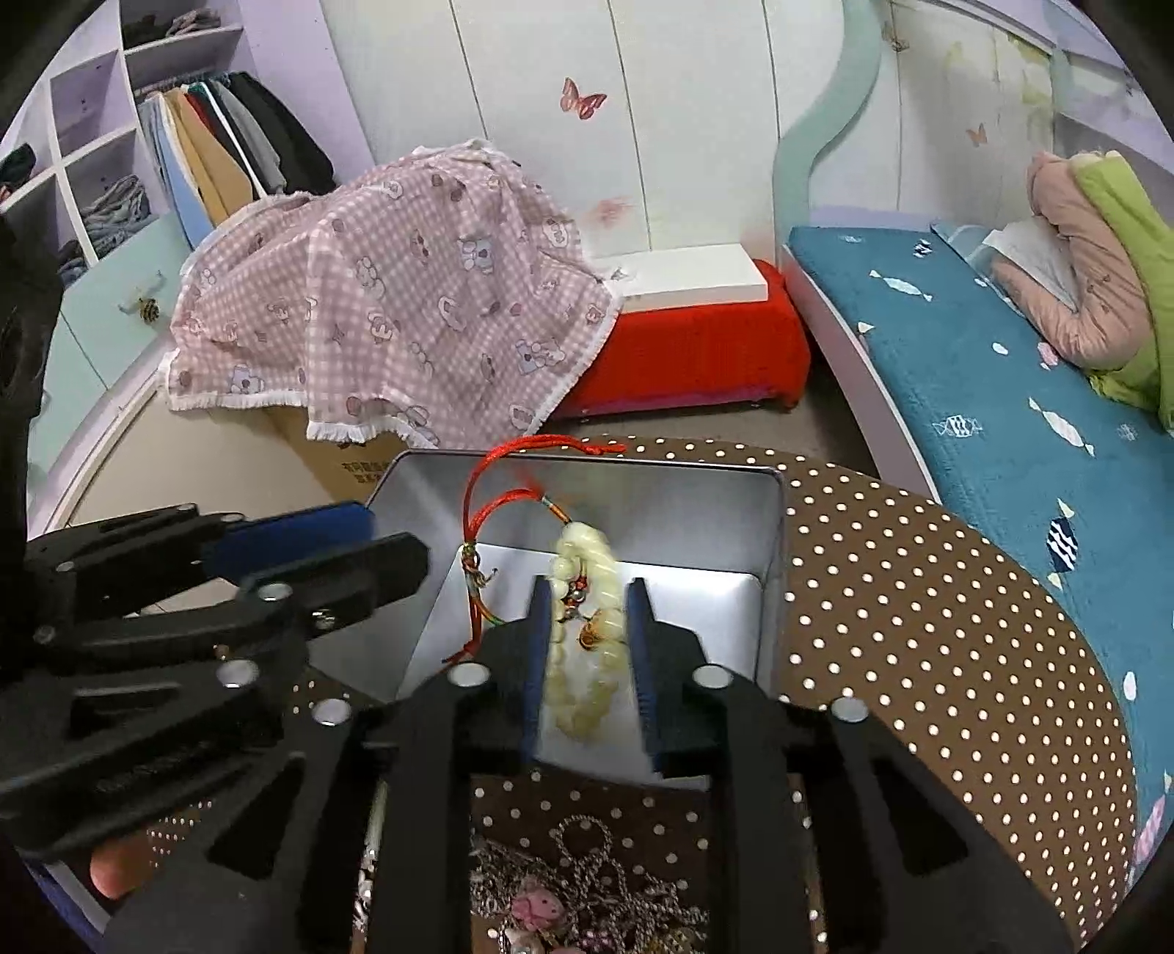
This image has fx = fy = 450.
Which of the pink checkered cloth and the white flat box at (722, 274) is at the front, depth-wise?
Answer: The pink checkered cloth is the nearer one.
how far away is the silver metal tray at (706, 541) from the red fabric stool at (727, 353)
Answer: It comes to 100.5 cm.
